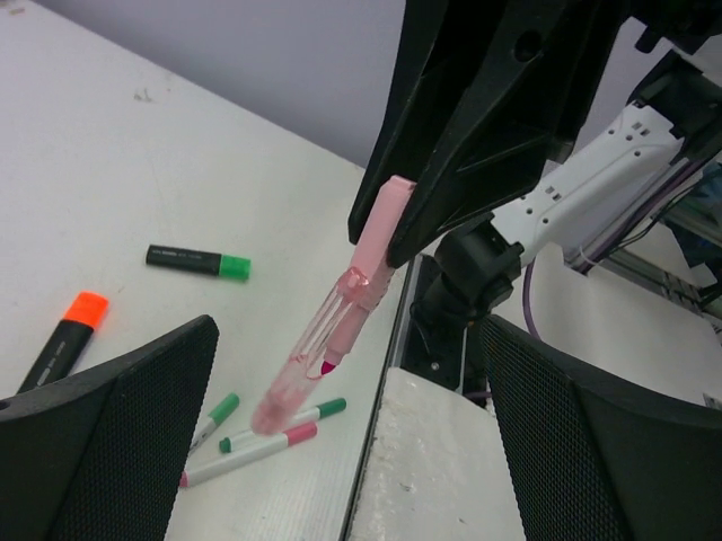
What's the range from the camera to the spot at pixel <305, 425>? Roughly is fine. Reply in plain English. The z-distance from the camera to the spot at pixel <305, 425> is 399 mm.
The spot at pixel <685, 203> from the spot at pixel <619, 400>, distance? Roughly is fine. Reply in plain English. The distance from the spot at pixel <685, 203> to the spot at pixel <619, 400> is 1424 mm.
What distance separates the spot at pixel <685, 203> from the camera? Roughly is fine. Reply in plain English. Relative to the camera, the spot at pixel <685, 203> sits at a depth of 1208 mm.
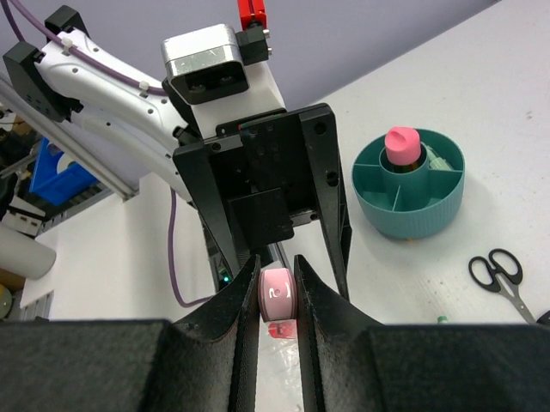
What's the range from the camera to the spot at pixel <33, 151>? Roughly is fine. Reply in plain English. The z-distance from the camera to the spot at pixel <33, 151> is 1263 mm.
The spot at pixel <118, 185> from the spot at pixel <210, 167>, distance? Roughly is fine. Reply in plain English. The distance from the spot at pixel <118, 185> to the spot at pixel <210, 167> is 676 mm.
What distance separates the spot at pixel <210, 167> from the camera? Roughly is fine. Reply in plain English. Relative to the camera, the spot at pixel <210, 167> sits at a depth of 211 mm.
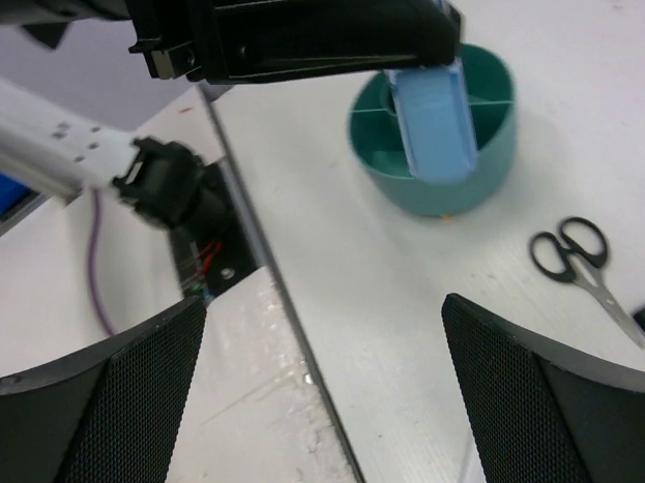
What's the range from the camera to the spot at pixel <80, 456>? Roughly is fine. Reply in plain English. The z-distance from the camera to the spot at pixel <80, 456> is 75 mm.
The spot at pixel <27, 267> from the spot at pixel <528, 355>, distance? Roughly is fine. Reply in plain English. The distance from the spot at pixel <27, 267> to the spot at pixel <528, 355> is 831 mm.
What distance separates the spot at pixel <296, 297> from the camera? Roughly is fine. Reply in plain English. Relative to the camera, the spot at pixel <296, 297> sits at a depth of 451 mm.
